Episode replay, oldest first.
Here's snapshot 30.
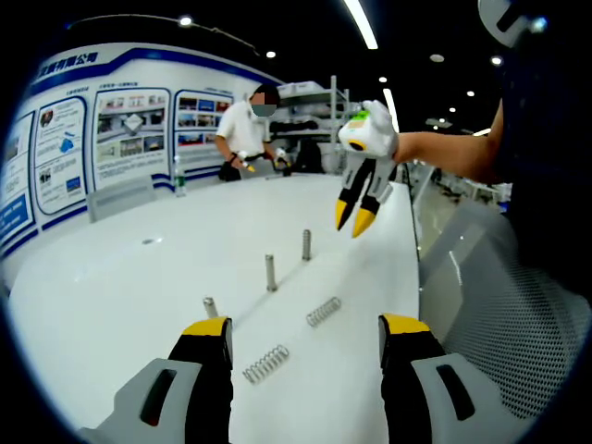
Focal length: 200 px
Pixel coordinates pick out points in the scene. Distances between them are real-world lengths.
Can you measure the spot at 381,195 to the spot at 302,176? Approx. 55.1 inches.
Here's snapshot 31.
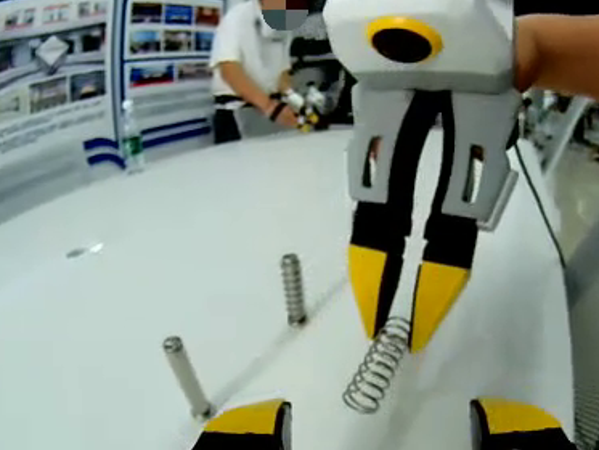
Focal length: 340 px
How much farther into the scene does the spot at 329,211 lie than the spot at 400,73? Approx. 14.6 inches.
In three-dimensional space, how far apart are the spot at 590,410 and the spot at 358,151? Approx. 9.5 inches.
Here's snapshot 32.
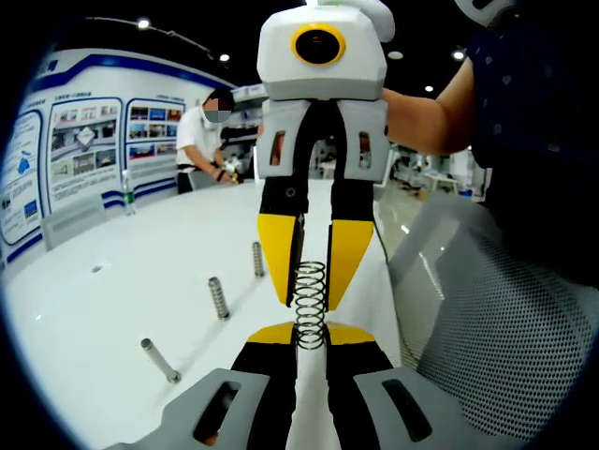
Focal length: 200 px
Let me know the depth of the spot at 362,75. Approx. 3.3 inches.
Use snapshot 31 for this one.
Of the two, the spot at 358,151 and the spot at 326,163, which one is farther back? The spot at 326,163.
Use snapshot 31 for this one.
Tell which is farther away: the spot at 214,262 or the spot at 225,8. The spot at 225,8.
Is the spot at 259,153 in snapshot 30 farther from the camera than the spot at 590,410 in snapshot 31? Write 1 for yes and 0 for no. 1
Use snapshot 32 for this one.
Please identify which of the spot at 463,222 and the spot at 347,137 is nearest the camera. The spot at 347,137.
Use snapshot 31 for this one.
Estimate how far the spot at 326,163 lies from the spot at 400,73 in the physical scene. Approx. 27.7 inches.
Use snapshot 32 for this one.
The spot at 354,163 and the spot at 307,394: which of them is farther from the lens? The spot at 307,394.
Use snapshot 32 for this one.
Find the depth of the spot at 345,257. Approx. 3.6 inches.
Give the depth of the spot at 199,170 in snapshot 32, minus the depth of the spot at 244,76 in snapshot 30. -38.1 inches.
